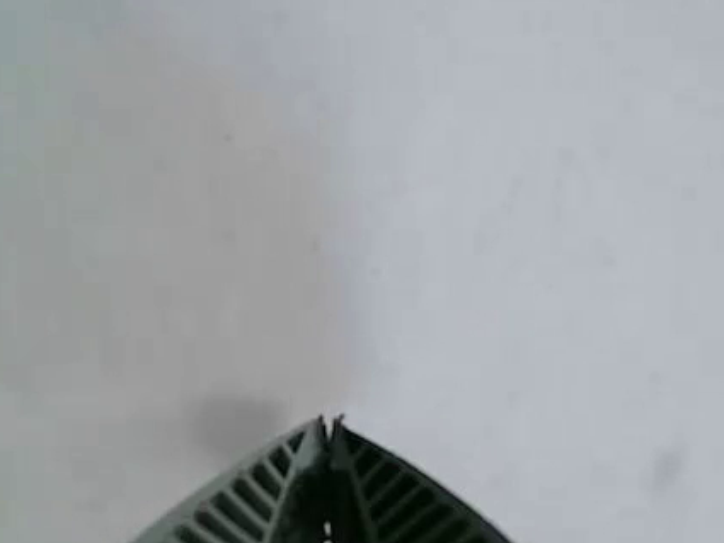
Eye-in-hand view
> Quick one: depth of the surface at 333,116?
About 122 millimeters.
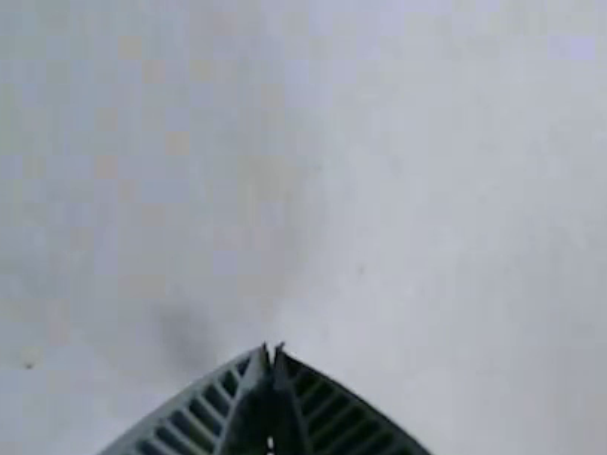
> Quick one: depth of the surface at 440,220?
About 136 millimeters.
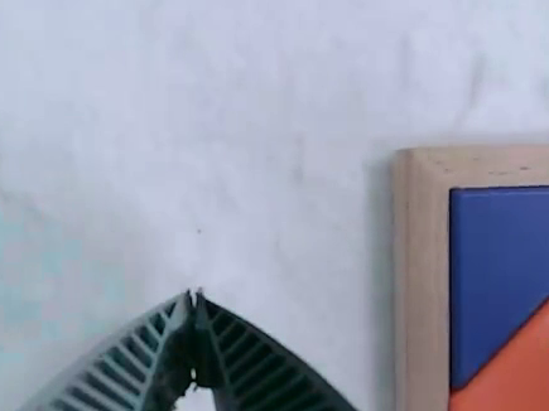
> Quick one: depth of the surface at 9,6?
About 124 millimeters.
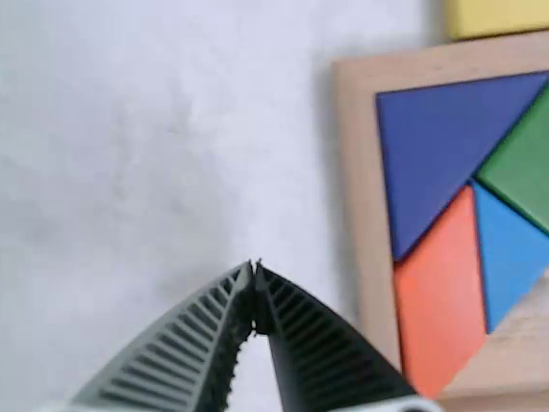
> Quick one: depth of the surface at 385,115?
About 110 millimeters.
